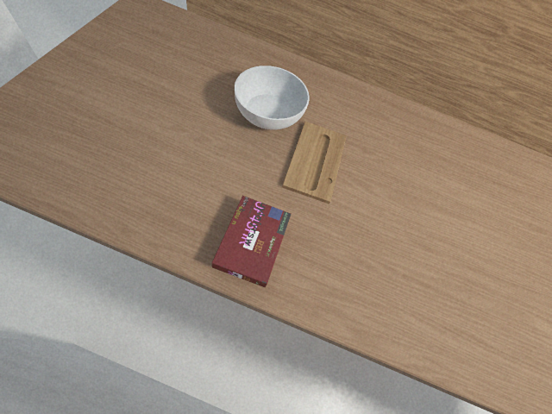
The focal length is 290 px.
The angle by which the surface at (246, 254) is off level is 0°.
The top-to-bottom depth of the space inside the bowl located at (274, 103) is 4.7 cm.
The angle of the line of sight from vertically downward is 29°.
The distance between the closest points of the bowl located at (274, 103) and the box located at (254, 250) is 14.1 cm.
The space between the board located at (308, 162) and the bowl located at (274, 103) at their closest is 1.8 cm.
